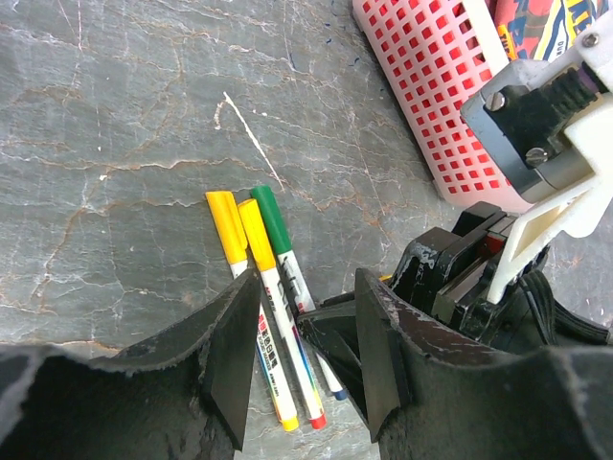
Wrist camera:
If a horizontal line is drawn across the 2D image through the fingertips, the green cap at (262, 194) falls above it.
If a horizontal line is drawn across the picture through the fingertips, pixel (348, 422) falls below it.
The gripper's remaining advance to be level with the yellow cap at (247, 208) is 2.5 inches.
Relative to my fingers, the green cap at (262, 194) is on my left.
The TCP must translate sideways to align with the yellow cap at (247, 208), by 1.3 inches to the left.
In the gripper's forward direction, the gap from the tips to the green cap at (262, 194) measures 2.9 inches.
